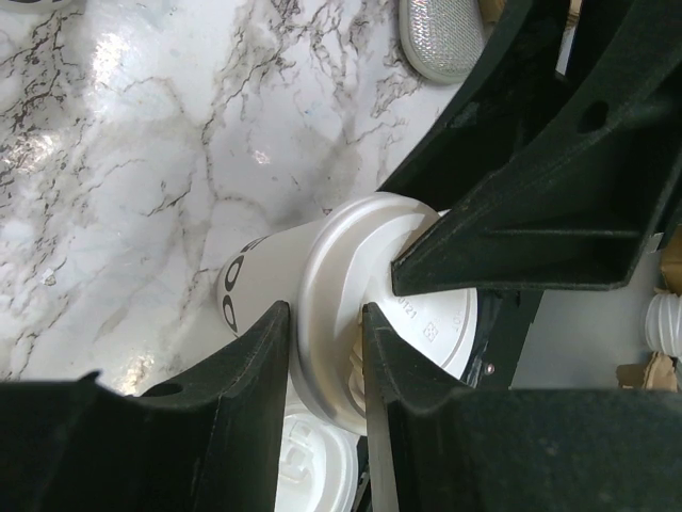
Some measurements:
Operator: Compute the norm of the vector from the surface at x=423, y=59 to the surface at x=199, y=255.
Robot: 21.8 cm or so.
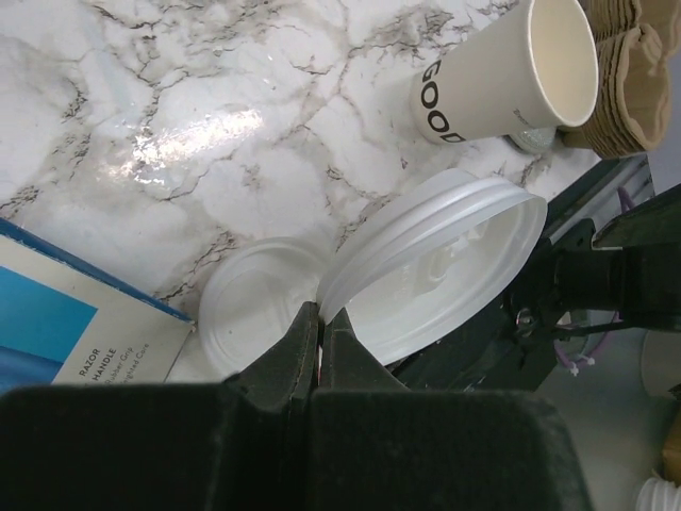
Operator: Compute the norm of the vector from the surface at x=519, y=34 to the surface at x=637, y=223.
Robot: 14.8 cm or so.
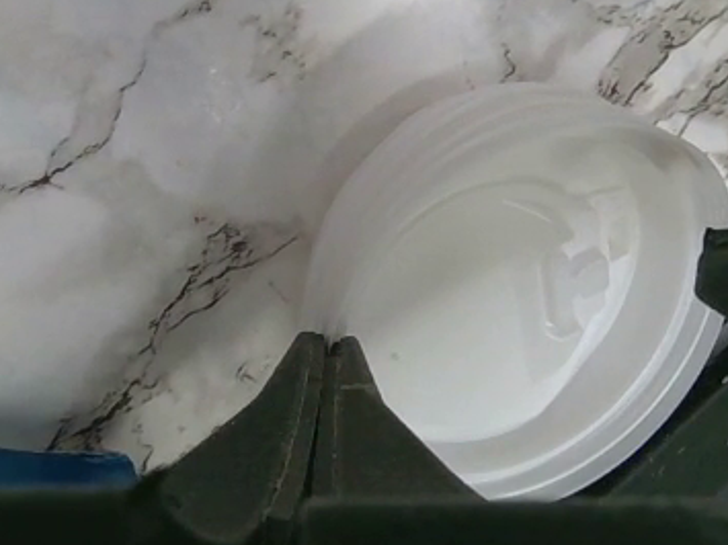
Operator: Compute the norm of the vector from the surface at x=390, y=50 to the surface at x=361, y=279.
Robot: 5.1 cm or so.
